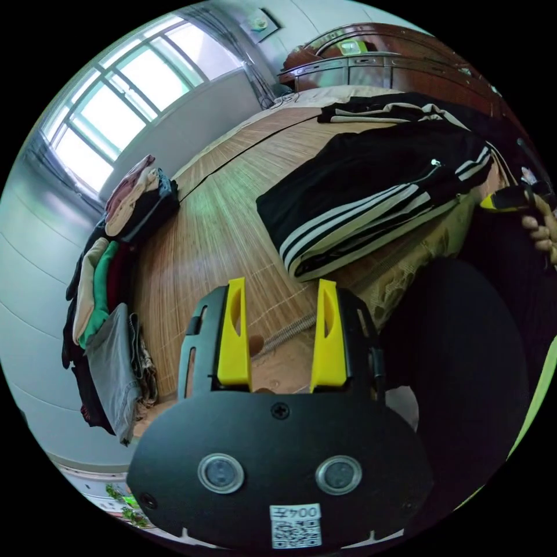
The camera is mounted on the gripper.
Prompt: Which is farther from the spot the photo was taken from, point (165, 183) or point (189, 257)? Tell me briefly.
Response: Probably point (165, 183).

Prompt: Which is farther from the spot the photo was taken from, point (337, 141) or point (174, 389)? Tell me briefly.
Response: Probably point (337, 141).

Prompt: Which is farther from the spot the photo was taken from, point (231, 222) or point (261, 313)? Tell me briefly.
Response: Probably point (231, 222).

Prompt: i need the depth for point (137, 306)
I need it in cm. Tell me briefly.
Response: The depth is 46.4 centimetres.

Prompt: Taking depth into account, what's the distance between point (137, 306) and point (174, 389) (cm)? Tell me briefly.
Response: Around 40.0 centimetres, point to point.

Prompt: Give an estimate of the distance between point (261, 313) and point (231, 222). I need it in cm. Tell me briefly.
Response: approx 26.3 centimetres

